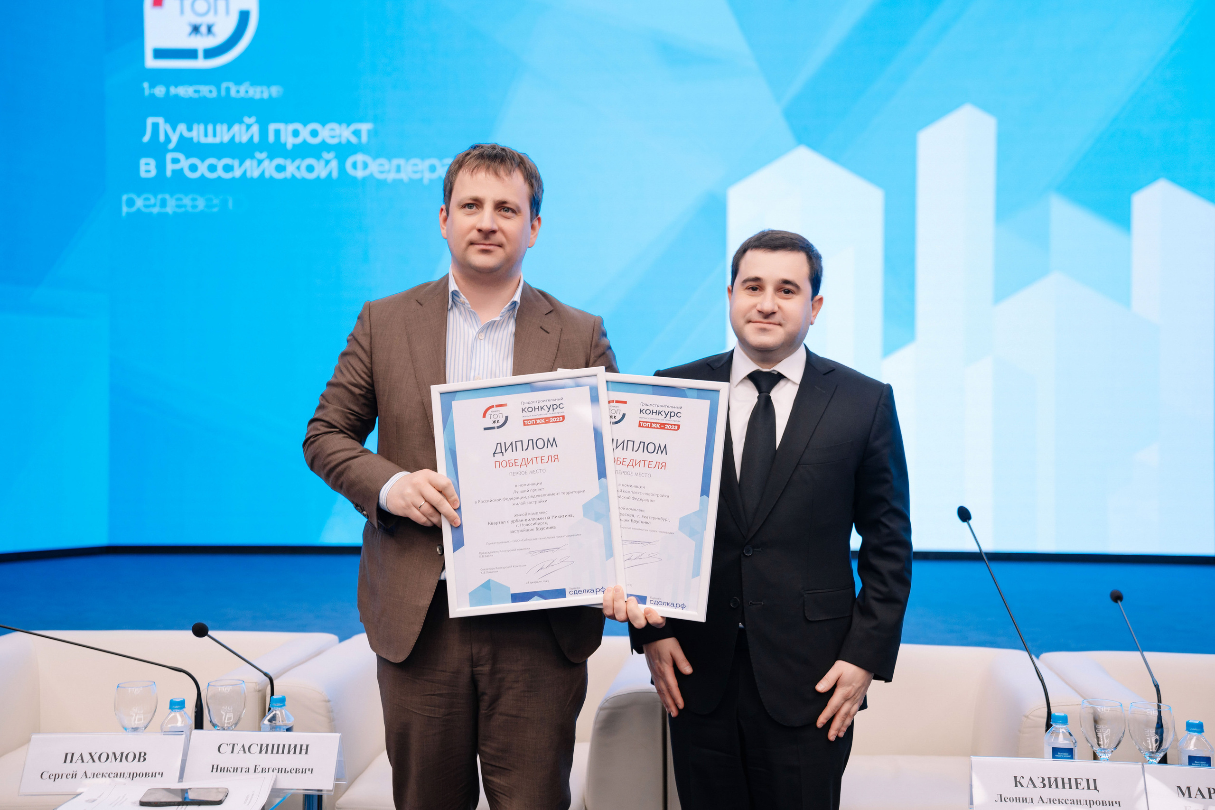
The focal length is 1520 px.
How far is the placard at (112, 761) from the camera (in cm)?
297.0
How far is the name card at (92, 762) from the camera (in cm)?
297.0
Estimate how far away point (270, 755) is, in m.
2.93
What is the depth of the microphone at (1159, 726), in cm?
309.0
